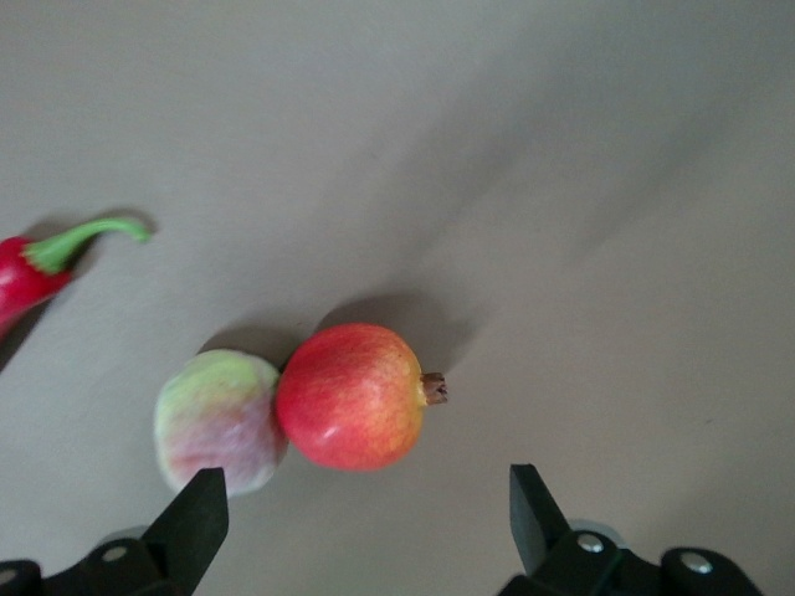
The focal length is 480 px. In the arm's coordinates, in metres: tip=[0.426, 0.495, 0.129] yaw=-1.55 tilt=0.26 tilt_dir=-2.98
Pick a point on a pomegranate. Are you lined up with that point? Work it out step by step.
Pomegranate: at (352, 394)
Spot straight below the gripper: (370, 386)
Error right in the image ≈ -0.008 m
Error up in the image ≈ -0.003 m
Image right, in the arm's axes = (cos(yaw), sin(yaw)) = (cos(-1.55), sin(-1.55)) = (0.021, -1.000)
Image up, in the arm's axes = (-sin(yaw), cos(yaw)) = (1.000, 0.021)
Move = error right * image right + error up * image up = -0.008 * (0.021, -1.000) + (-0.003) * (1.000, 0.021) = (-0.003, 0.008) m
Goal = tip + move = (0.426, 0.495) + (-0.003, 0.008) = (0.423, 0.503) m
Length of the move = sqrt((-0.003)^2 + 0.008^2) = 0.009 m
Lined up (within 0.02 m)? 0.009 < 0.02, so yes
